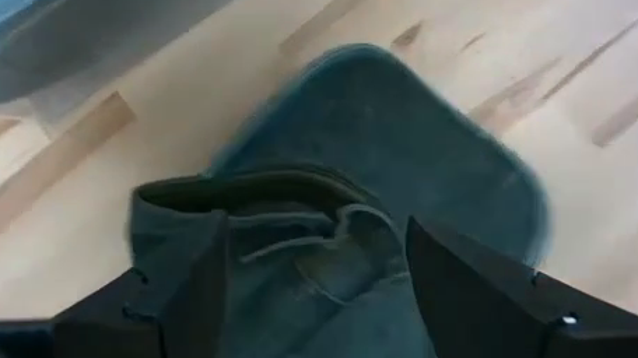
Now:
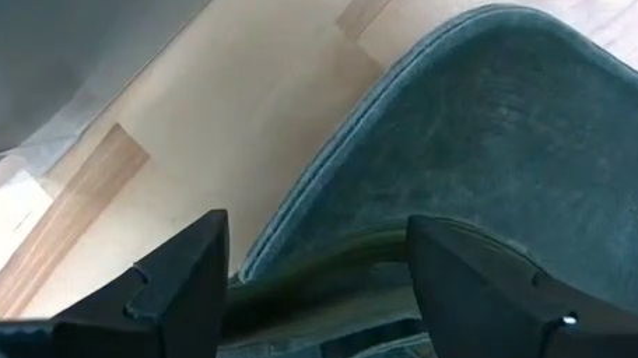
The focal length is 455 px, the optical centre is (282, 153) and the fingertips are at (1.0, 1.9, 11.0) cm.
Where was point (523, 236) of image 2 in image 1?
[376, 187]
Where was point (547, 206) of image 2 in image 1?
[391, 169]
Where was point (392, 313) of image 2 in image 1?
[289, 220]
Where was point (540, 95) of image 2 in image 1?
[389, 101]
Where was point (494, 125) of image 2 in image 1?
[361, 114]
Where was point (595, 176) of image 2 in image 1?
[418, 155]
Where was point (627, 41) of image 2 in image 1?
[439, 82]
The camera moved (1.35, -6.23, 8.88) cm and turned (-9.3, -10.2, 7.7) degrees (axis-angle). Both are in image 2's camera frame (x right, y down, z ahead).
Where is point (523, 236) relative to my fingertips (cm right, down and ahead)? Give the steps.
Match in image 1: (376, 187)
Lens distortion: small
With the camera's turn undone = (376, 187) rotated by (9.3, 10.2, -7.7) degrees = (464, 93)
Parallax in y = 93 - 236 = -143 px
Pixels from centre = 93 - 153 = -60 px
Depth = (focal length × move down - pixels from centre × move ahead) / parallax = (455 × (-6.23) - (-60) × 8.88) / (-143) = (-2834.65 - (-532.8)) / (-143) = -2301.85 / (-143) = 16.1 cm
Right of the camera = (x - centre x) × depth / focal length = (523 - 282) × 16.1 / 455 = 8.5 cm
Down from the camera = (y - centre y) × depth / focal length = (236 - 153) × 16.1 / 455 = 2.9 cm
From the fingertips = (right, down, depth) - fingertips = (8.5, 2.9, 16.1) - (1.0, 1.9, 11.0) = (7.5, 1.0, 5.1) cm
Would closing now pinch that exact spot? no
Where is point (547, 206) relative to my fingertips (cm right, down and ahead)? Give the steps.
Match in image 1: (391, 169)
Lens distortion: small
With the camera's turn undone = (391, 169) rotated by (9.3, 10.2, -7.7) degrees = (479, 72)
Parallax in y = 72 - 206 = -134 px
Pixels from centre = 72 - 153 = -81 px
Depth = (focal length × move down - pixels from centre × move ahead) / parallax = (455 × (-6.23) - (-81) × 8.88) / (-134) = (-2834.65 - (-719.28)) / (-134) = -2115.37 / (-134) = 15.8 cm
Right of the camera ≈ 9.4 cm
Down from the camera ≈ 1.8 cm
From the fingertips = (right, down, depth) - fingertips = (9.4, 1.8, 15.8) - (1.0, 1.9, 11.0) = (8.4, -0.1, 4.8) cm
Would closing now pinch that exact spot? no
